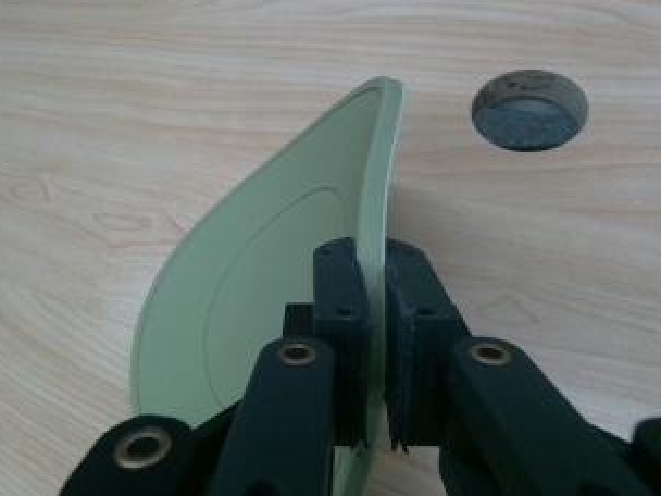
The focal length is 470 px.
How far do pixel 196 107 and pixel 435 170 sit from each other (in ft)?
0.469

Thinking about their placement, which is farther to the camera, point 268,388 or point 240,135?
point 240,135

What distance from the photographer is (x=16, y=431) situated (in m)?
0.197

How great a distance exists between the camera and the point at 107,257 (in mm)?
230

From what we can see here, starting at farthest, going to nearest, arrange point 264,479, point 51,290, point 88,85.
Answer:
point 88,85 > point 51,290 > point 264,479

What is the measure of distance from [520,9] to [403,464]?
8.99 inches

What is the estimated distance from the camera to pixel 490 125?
0.743 ft

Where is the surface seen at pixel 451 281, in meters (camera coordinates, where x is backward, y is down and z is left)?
(-0.185, 0.013, -0.047)

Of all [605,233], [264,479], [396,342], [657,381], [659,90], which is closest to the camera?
[264,479]

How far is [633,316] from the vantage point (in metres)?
0.165

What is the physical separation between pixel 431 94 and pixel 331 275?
0.169m

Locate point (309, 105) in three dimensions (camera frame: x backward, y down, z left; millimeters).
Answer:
(-248, -75, 11)

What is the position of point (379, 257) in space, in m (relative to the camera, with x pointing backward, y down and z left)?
(-0.097, 0.002, -0.010)

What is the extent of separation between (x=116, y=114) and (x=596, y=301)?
0.269 m

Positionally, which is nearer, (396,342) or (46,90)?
(396,342)

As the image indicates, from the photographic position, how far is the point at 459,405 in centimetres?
6.9

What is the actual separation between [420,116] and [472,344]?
174 millimetres

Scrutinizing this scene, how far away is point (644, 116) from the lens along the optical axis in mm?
201

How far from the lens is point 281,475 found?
0.051m

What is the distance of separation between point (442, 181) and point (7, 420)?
215 millimetres

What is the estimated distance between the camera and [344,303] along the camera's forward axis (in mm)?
82

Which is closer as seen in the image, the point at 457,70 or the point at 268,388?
the point at 268,388

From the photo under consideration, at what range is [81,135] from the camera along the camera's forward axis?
27.9 cm
